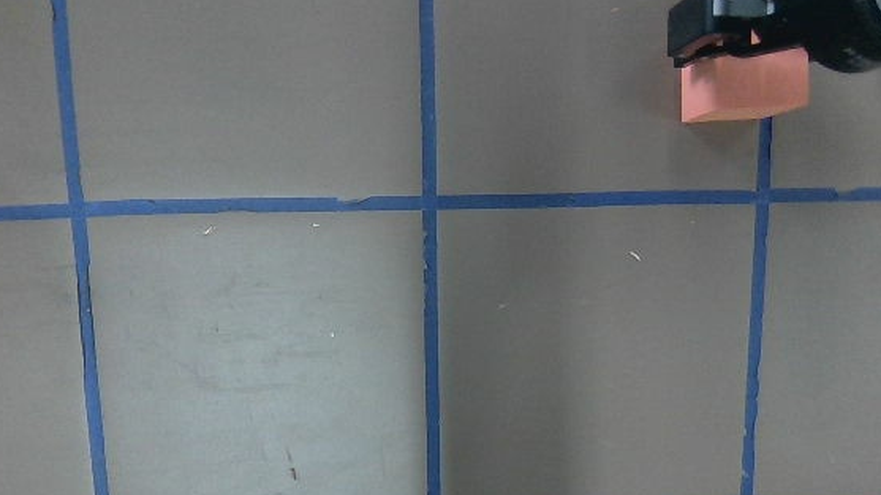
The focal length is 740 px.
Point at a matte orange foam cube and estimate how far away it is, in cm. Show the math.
Position in the image: (769, 84)
Edges: (682, 94), (808, 80)
Span in pixels = √((808 - 682)² + (94 - 80)²) = 127 px
Physical span ≈ 7.7 cm
Depth = focal length × physical span / span in pixels = 740 × 7.7 / 127 = 44.9 cm
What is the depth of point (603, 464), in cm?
55.4
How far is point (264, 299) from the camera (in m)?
0.52
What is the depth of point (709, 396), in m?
0.55
